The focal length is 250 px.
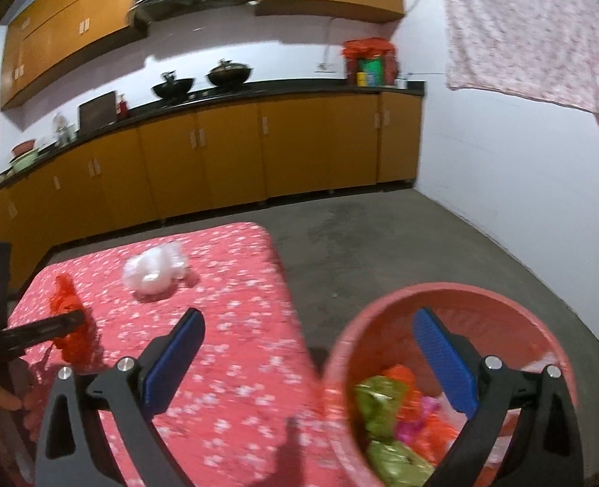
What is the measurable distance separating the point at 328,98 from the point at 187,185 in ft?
3.372

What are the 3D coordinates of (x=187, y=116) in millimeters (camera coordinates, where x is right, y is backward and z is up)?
(-662, -1245, 732)

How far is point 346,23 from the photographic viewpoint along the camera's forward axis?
4.966 ft

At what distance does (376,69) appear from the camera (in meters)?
1.567

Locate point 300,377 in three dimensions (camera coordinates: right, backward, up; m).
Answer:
(0.000, -0.195, -0.114)

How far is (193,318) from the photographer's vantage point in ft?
0.317

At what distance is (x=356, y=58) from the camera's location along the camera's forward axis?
158.9 cm

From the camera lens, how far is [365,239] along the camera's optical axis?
129.9 cm

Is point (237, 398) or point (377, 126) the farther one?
point (377, 126)

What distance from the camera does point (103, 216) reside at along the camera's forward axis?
1382 millimetres

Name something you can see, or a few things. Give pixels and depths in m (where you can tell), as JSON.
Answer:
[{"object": "orange bag", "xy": [74, 347]}, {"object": "white bag", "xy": [155, 273], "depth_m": 0.270}, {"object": "grey floor", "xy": [394, 239], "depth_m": 1.280}, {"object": "pink basket", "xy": [456, 297], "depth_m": 0.266}, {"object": "cloth", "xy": [237, 322], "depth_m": 0.251}]

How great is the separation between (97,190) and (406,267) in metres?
1.911

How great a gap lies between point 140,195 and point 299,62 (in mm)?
1544

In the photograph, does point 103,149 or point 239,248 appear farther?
point 103,149

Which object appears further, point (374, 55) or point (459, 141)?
point (374, 55)

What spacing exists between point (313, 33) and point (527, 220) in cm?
200.5

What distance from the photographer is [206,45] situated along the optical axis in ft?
4.631

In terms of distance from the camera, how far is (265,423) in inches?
6.26
